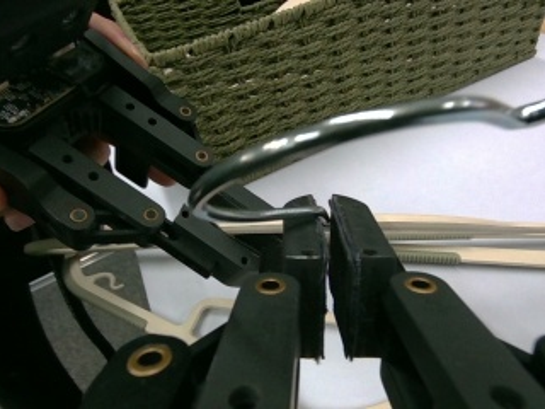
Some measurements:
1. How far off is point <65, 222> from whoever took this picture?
~11.7 centimeters.
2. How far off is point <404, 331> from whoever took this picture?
~6.3 centimeters.
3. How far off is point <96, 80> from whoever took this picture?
~14.6 centimeters.
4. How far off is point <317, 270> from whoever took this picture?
~7.9 centimeters.
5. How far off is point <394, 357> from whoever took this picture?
~7.1 centimeters.
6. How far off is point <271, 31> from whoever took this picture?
~25.7 centimeters.
